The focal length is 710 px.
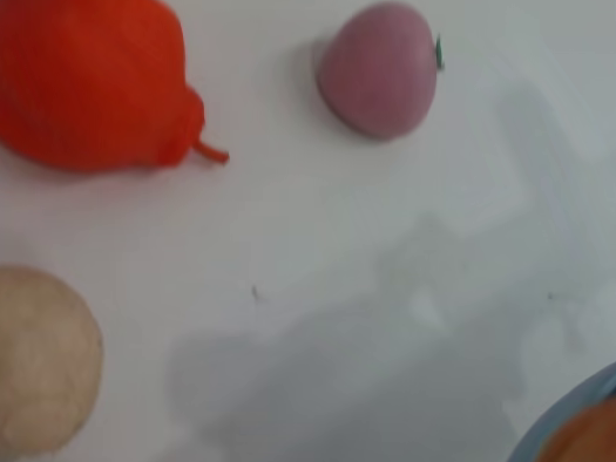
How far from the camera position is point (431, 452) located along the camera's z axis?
302 mm

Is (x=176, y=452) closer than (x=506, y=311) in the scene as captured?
Yes

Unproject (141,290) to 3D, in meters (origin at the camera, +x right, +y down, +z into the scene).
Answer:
(-0.064, 0.023, 0.275)

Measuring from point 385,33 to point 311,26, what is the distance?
6.5 centimetres

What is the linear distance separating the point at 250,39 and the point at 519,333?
19.7 cm

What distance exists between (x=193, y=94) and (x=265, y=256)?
2.90 inches

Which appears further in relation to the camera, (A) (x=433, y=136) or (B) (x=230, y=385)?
(A) (x=433, y=136)

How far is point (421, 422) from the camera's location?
30.6 centimetres

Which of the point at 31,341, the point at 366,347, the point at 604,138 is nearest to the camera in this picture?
the point at 31,341

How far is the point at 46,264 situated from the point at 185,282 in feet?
0.172

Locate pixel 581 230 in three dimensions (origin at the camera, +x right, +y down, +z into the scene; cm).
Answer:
(15.5, 0.0, 40.8)

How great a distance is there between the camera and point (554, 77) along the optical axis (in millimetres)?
458

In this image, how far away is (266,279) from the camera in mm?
301

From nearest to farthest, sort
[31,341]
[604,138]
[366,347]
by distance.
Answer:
[31,341] → [366,347] → [604,138]

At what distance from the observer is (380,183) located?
354mm

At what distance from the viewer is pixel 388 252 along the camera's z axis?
33.8 centimetres

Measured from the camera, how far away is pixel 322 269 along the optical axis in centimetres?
31.7

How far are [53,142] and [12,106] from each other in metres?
0.018

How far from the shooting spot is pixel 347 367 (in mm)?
301

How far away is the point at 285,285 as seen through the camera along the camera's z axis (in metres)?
0.305

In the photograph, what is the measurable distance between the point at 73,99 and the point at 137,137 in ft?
0.094

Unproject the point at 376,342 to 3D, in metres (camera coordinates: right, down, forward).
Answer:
(0.030, 0.049, 0.313)

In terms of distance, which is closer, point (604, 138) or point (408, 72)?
point (408, 72)
